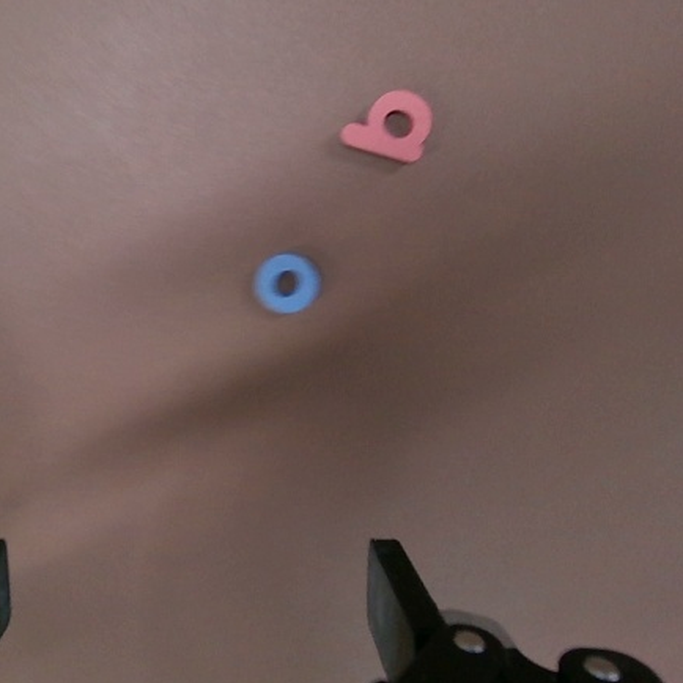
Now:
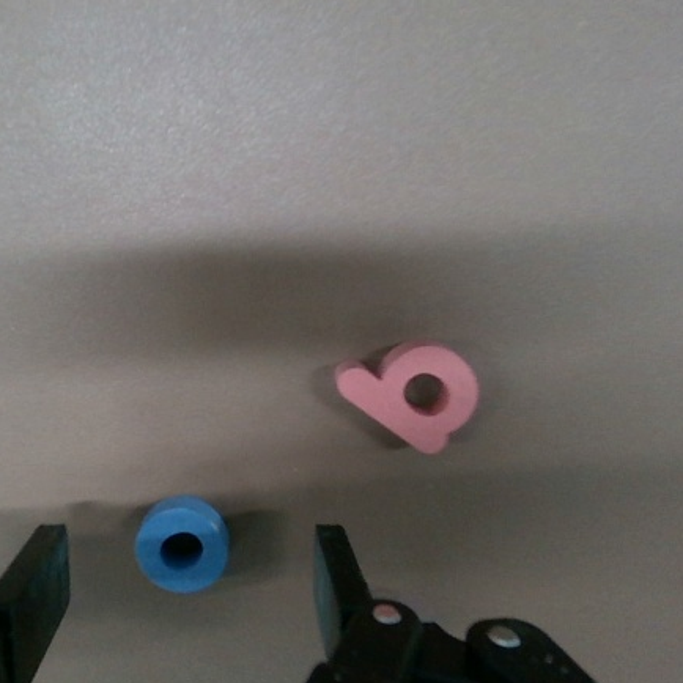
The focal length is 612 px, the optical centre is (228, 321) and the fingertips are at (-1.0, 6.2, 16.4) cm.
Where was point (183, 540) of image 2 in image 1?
[286, 276]
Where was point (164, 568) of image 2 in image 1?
[278, 299]
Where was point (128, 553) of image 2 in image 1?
[254, 304]
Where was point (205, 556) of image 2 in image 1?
[304, 283]
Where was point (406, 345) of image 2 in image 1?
[376, 98]
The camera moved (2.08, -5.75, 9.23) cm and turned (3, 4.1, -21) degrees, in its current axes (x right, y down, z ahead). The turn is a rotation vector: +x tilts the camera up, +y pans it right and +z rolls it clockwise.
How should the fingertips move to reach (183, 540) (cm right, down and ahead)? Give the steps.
Match in image 1: (286, 276)
Lens distortion: small
Without the rotation = (286, 276) rotated by (-3, -4.1, 21) degrees = (249, 323)
Shift in y = 323 − 540 = -217 px
Pixels from centre = 323 − 321 = 2 px
Depth = (focal length × move down − pixels from centre × move ahead) ÷ shift = (612 × (-5.75) − 2 × 9.23) ÷ (-217) = (-3519 − 18.46) ÷ (-217) = -3537.46 ÷ (-217) = 16.3 cm
Right of the camera = (x − centre x) × depth ÷ focal length = (183 − 228) × 16.3 ÷ 612 = -1.2 cm
Down from the camera = (y − centre y) × depth ÷ focal length = (540 − 321) × 16.3 ÷ 612 = 5.8 cm
Offset = (right, down, depth) − fingertips = (-1.2, 5.8, 16.3) − (-1.0, 6.2, 16.4) = (-0.2, -0.4, -0.1) cm
Would the fingertips close on that exact spot? yes
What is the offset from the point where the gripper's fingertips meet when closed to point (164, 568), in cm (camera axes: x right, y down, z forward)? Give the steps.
Match in image 1: (278, 299)
Lens distortion: small
Without the rotation = (278, 299) rotated by (-3, -4.1, 21) degrees = (234, 342)
Shift in y = 342 − 568 = -226 px
Pixels from centre = 342 − 321 = 21 px
Depth = (focal length × move down − pixels from centre × move ahead) ÷ shift = (612 × (-5.75) − 21 × 9.23) ÷ (-226) = (-3519 − 193.83) ÷ (-226) = -3712.83 ÷ (-226) = 16.4 cm
Right of the camera = (x − centre x) × depth ÷ focal length = (164 − 228) × 16.4 ÷ 612 = -1.7 cm
Down from the camera = (y − centre y) × depth ÷ focal length = (568 − 321) × 16.4 ÷ 612 = 6.6 cm
Offset = (right, down, depth) − fingertips = (-1.7, 6.6, 16.4) − (-1.0, 6.2, 16.4) = (-0.7, 0.4, 0.0) cm
Would the fingertips close on that exact spot? yes
